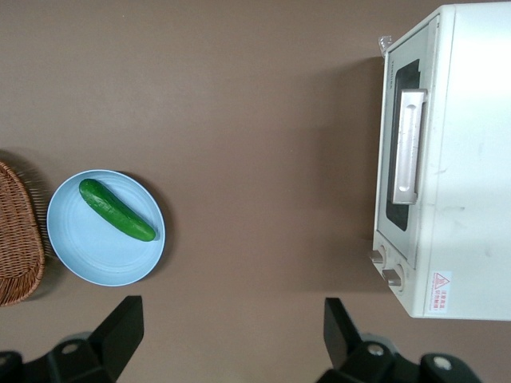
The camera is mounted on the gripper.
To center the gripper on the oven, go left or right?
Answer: Right
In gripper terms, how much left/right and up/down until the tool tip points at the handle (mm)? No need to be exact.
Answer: Right 180 mm; up 81 mm
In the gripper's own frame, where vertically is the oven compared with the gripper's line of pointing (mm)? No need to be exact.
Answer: Up 65 mm
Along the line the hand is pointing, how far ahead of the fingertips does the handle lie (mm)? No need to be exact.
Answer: About 210 mm
